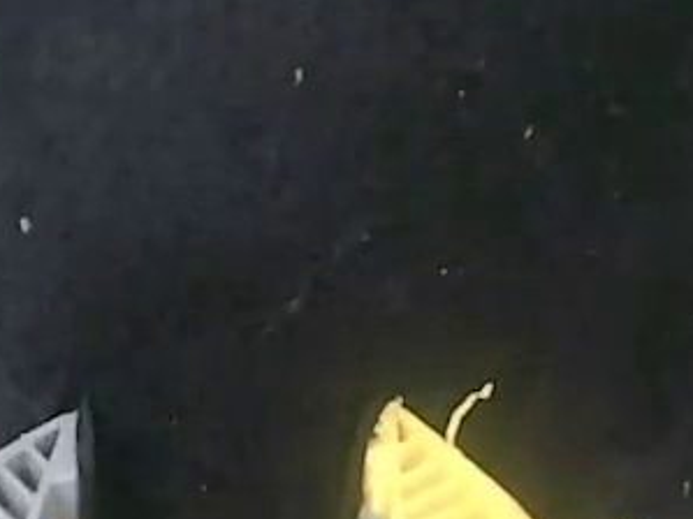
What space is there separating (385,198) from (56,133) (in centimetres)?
3.7

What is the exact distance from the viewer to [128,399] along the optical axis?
0.12m

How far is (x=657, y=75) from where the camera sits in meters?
0.12

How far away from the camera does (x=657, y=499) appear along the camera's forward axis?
13.4 cm

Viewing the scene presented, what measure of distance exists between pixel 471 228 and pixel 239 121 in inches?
1.15

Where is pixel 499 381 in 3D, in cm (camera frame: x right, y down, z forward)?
(1.8, 1.4, 12.7)

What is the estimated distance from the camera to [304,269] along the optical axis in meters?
0.12

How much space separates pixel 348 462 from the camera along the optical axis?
125 mm

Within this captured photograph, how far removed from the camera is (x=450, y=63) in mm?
120

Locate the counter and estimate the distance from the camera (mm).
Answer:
[527,35], 121 mm

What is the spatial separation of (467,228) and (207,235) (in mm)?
30

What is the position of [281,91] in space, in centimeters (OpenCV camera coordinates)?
(-0.7, -1.8, 11.6)

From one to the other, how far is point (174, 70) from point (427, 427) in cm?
5.0

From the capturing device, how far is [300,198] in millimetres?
119

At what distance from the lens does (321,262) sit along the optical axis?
120 mm
